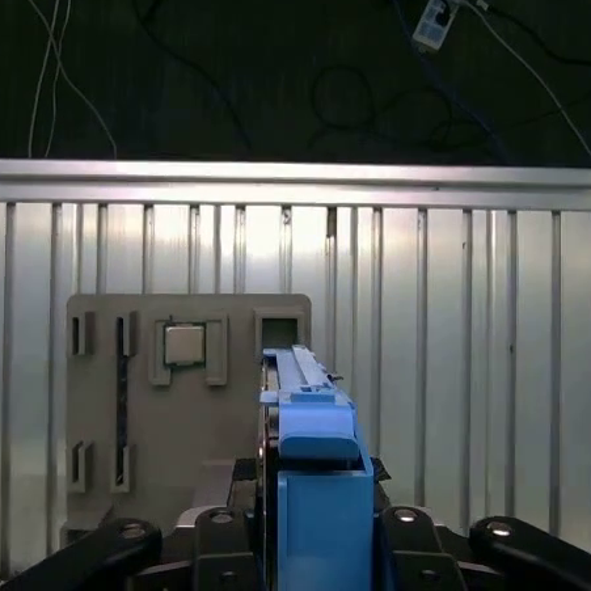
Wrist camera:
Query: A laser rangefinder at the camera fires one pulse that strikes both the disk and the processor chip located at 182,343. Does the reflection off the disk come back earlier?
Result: yes
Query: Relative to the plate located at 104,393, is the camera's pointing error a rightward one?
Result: yes
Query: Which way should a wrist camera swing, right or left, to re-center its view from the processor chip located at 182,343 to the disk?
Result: right
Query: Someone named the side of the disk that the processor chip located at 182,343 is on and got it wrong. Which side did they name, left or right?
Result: right
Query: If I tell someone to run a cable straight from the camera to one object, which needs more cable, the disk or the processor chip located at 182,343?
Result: the processor chip
